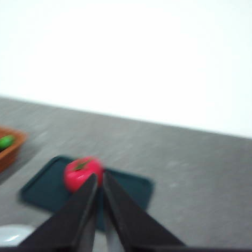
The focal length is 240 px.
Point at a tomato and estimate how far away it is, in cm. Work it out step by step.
Location: (82, 173)
Edges: (64, 178), (103, 169)
Size in the image = √((103 - 64)² + (178 - 169)²) = 40 px
True size ≈ 8.2 cm
Depth = focal length · true size / size in the image = 240 · 8.2 / 40 = 49.2 cm
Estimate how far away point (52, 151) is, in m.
0.666
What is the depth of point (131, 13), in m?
0.670
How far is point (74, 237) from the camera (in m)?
0.071
